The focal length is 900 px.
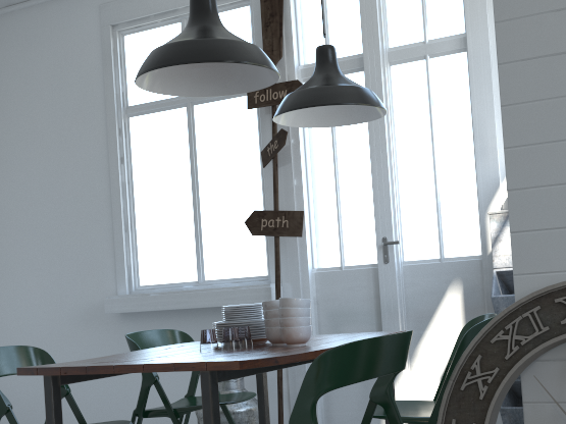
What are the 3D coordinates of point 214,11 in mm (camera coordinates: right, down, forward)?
(-302, -895, 4140)

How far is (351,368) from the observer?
2862mm

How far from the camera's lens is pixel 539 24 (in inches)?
122

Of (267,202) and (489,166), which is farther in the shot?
(267,202)

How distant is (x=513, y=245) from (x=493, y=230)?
5.95ft

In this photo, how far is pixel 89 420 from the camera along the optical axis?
23.5 feet

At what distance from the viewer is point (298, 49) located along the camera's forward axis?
639 centimetres

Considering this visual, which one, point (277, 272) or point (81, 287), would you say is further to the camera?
point (81, 287)

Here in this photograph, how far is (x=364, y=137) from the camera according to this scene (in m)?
6.10

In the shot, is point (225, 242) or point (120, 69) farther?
point (120, 69)

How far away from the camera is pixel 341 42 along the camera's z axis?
6.22m

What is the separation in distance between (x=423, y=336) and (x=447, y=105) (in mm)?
1502

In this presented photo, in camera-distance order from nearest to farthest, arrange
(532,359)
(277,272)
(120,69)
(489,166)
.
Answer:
(532,359) → (489,166) → (277,272) → (120,69)

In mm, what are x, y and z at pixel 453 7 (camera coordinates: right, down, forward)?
(1093, -1308, 5814)

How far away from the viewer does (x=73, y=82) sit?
24.2 feet

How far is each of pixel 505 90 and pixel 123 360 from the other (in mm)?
1906

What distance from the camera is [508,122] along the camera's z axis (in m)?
3.13

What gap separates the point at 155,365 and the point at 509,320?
129cm

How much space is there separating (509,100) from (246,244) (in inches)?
143

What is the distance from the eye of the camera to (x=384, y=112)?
5190 millimetres

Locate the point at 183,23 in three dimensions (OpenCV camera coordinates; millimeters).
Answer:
(-738, -1398, 6899)

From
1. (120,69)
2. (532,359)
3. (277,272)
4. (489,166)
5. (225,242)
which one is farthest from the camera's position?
(120,69)

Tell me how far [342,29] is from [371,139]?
0.82m
